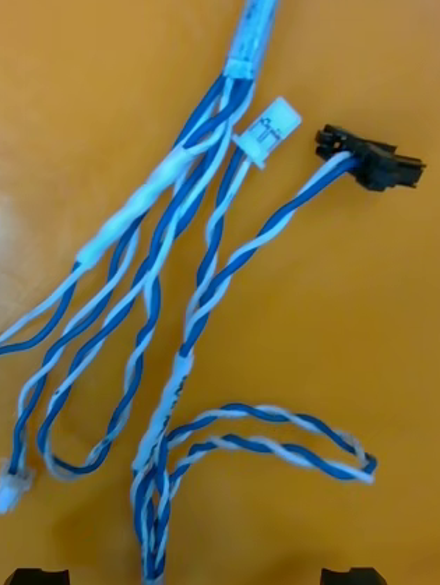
1. what is distance of the spot at [337, 388] to the camera
9.4 centimetres
2. Give the depth of the spot at [203, 356] relative to the camera.
9.0 centimetres
3. Which is the closer of the two, the spot at [328, 238] or the spot at [87, 568]?
the spot at [328, 238]
